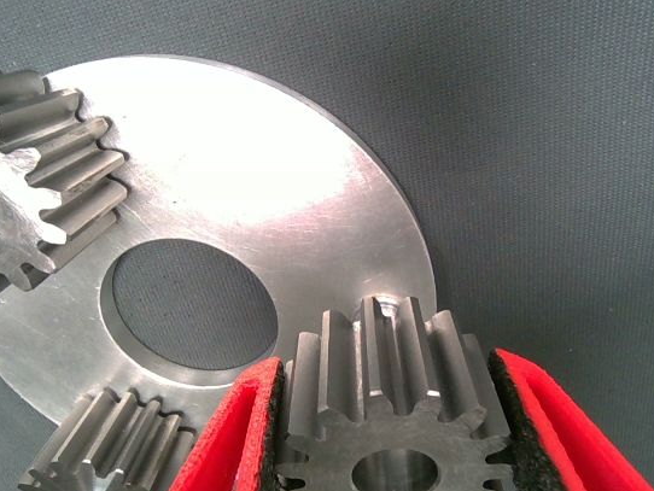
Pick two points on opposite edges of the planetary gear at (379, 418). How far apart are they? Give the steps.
True span ≈ 3.8 cm
Edge pixels: (281, 418), (503, 418)
Span in the image = 503 - 281 = 222 px
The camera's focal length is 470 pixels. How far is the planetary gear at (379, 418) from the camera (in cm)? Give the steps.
Distance from the camera = focal length × true span / span in the image = 470 × 3.8 / 222 = 8.0 cm
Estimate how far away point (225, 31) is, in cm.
10.2
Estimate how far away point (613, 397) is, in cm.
14.5
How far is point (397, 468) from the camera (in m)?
0.09
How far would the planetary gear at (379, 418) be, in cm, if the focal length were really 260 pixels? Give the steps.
Distance from the camera = focal length × true span / span in the image = 260 × 3.8 / 222 = 4.5 cm
